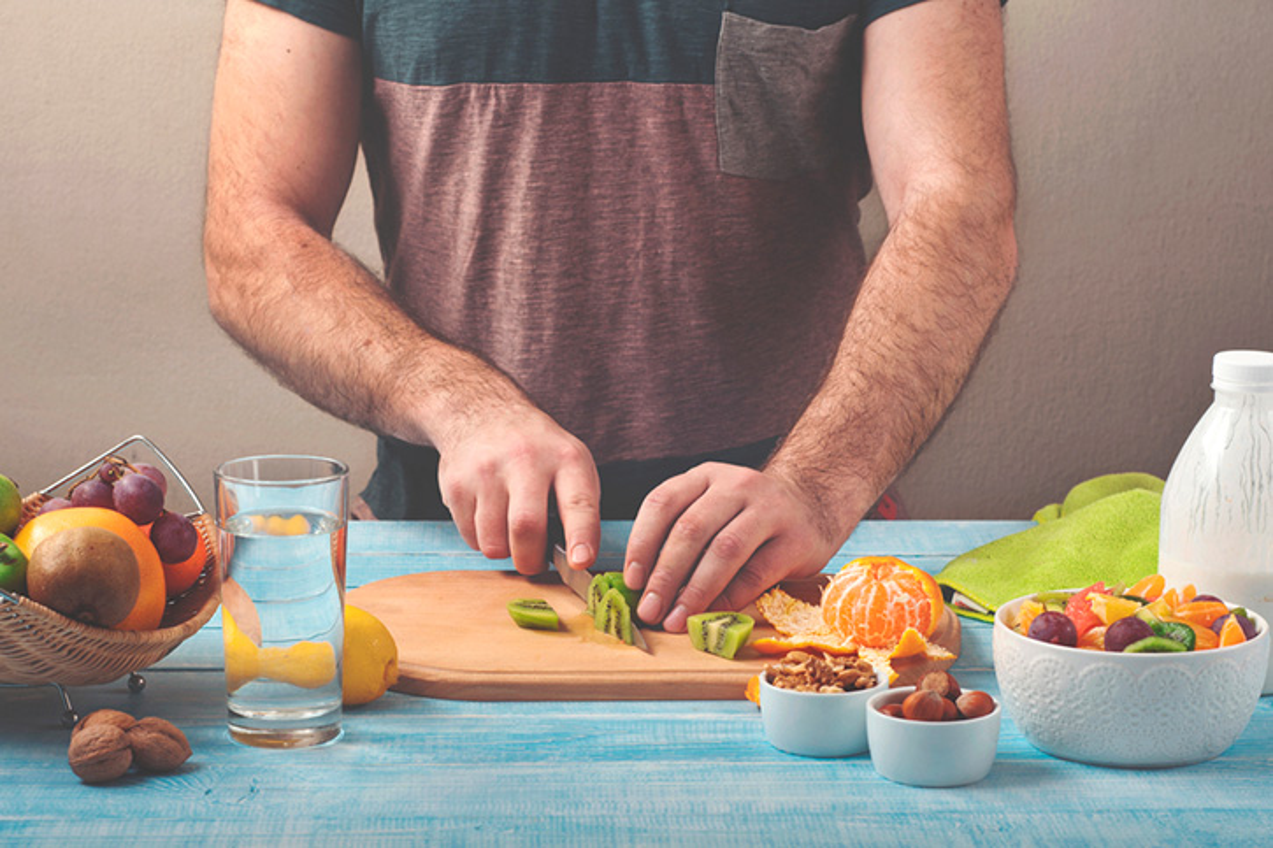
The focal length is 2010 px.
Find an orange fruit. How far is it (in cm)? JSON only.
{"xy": [129, 534], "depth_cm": 101.9}
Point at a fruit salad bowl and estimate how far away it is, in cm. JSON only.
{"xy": [1126, 696], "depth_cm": 96.5}
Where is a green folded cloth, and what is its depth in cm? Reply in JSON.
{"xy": [1064, 546], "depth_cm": 127.8}
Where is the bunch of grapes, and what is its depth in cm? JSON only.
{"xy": [136, 504], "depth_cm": 104.0}
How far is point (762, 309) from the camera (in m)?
1.716
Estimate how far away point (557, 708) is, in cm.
106.4
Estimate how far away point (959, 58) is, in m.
1.573
